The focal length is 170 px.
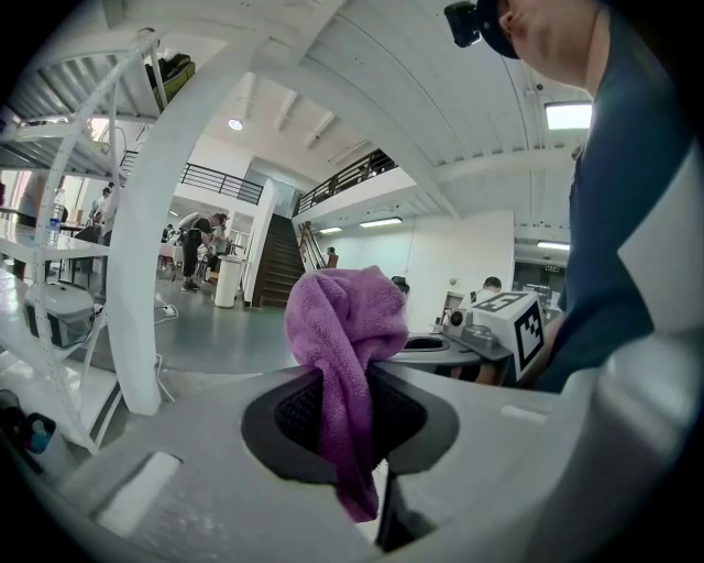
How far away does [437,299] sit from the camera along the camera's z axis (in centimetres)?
282.8

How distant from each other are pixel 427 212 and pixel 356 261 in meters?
2.277

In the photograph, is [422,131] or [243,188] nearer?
[422,131]

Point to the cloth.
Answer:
[347,362]

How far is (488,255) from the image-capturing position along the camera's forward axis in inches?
88.50

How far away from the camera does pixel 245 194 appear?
5.334m

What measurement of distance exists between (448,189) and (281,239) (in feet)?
14.617

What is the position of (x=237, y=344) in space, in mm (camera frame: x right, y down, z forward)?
(-1078, 631, 1358)

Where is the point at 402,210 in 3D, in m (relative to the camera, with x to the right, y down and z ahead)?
(1.159, -1.517, 3.419)

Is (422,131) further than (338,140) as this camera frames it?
No

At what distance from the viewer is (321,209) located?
4.241 metres

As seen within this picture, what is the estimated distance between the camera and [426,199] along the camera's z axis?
107.56 inches

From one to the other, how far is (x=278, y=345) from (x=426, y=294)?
266.2 cm

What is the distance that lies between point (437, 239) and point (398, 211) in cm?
108.3

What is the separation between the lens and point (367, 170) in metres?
3.174

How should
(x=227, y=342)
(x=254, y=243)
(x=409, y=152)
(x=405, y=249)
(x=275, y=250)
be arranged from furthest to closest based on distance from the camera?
(x=275, y=250)
(x=405, y=249)
(x=254, y=243)
(x=409, y=152)
(x=227, y=342)

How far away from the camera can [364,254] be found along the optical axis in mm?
4537

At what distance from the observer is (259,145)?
15.874 feet
